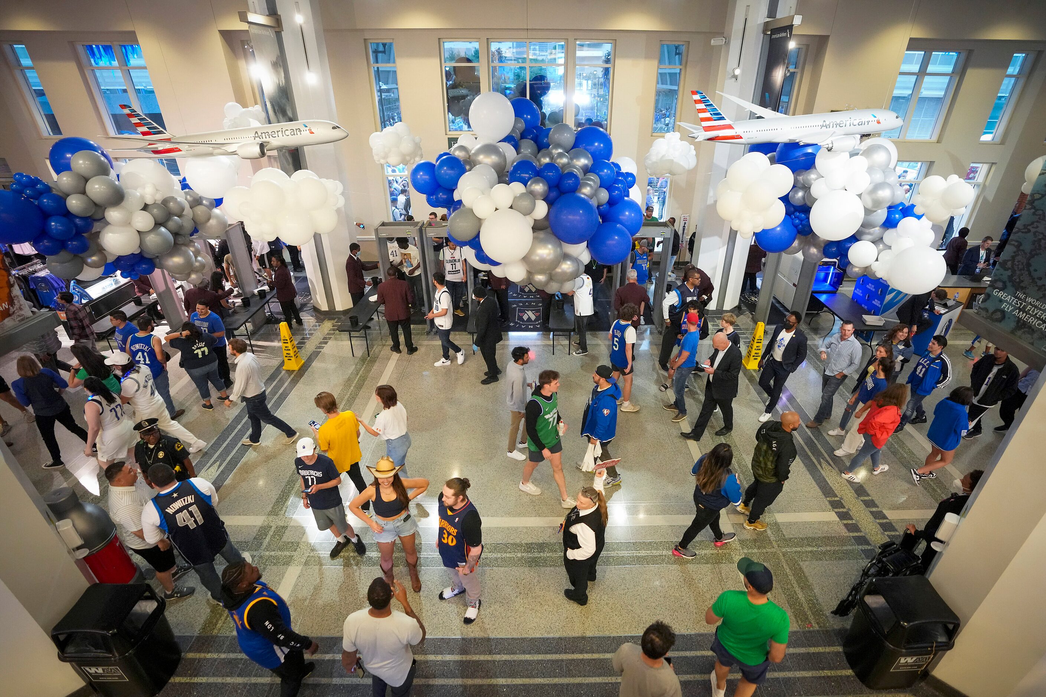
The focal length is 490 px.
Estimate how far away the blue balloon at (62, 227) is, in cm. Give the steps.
Opposite edges: (44, 227), (75, 227)
True size ≈ 33.7 cm
Size in pixels = 75 − 44 = 31 px
Depth = focal length × true size / size in pixels = 490 × 33.7 / 31 = 532.7 cm
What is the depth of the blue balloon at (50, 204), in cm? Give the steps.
Opposite edges: (36, 203), (66, 203)
True size ≈ 31.4 cm
Size in pixels = 66 − 36 = 30 px
Depth = focal length × true size / size in pixels = 490 × 31.4 / 30 = 512.9 cm
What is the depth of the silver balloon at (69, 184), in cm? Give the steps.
Opposite edges: (56, 181), (87, 181)
True size ≈ 33.4 cm
Size in pixels = 87 − 56 = 31 px
Depth = focal length × true size / size in pixels = 490 × 33.4 / 31 = 527.9 cm
